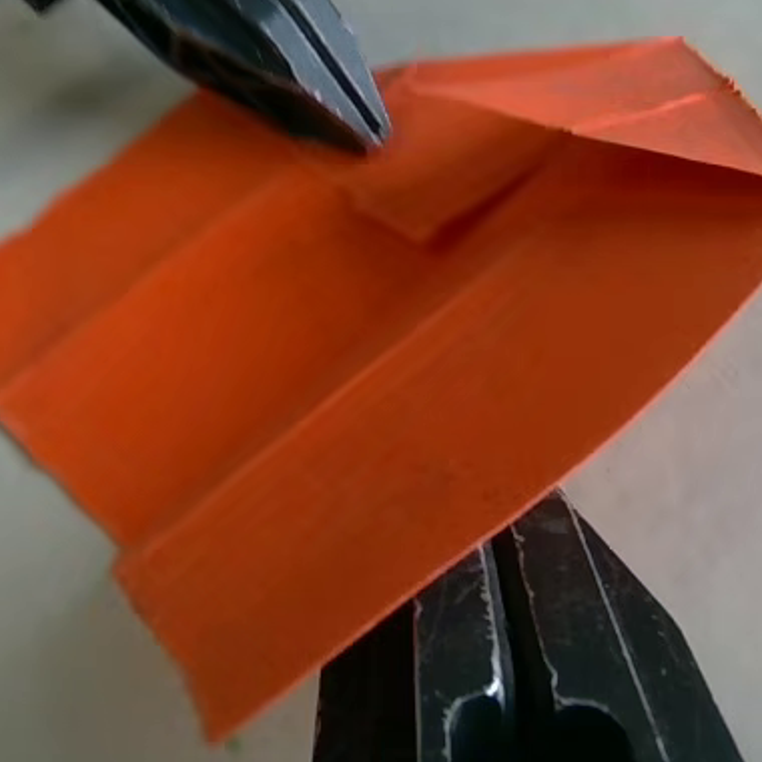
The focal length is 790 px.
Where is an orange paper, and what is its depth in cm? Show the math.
Location: (227, 267)
Edges: (78, 503), (694, 55)
Size in the image = sqrt((694 - 78)^2 + (503 - 55)^2) = 762 px
Actual size: about 12.5 cm
Distance from the camera = focal length * actual size / size in the image = 790 * 12.5 / 762 = 13.0 cm
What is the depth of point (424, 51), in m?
0.155
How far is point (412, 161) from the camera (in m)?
0.141
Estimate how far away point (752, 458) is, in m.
0.105
